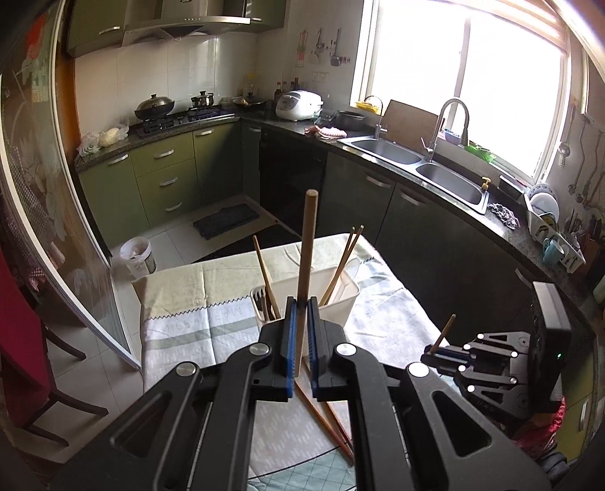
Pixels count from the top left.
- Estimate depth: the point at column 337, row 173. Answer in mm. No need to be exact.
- 1144 millimeters.
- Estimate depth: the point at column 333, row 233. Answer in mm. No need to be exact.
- 1371 millimeters.
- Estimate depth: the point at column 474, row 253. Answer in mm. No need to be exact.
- 749 millimeters.
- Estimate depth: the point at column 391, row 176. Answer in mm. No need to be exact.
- 920 millimeters.
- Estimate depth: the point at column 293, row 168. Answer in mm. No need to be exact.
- 1369 millimeters.
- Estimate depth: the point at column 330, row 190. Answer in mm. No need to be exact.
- 1232 millimeters.
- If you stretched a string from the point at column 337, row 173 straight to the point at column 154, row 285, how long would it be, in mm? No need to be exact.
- 982 millimeters.
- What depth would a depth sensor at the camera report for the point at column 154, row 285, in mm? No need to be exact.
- 466 millimeters.
